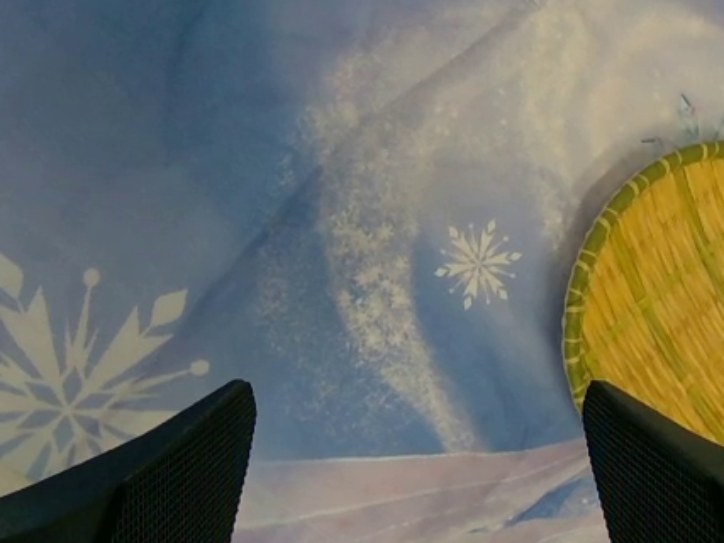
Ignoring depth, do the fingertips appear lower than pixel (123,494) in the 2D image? No.
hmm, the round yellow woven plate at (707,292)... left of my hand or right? Right.
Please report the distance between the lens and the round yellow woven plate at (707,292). 0.351 m.
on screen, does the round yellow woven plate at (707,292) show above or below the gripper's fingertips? Above.
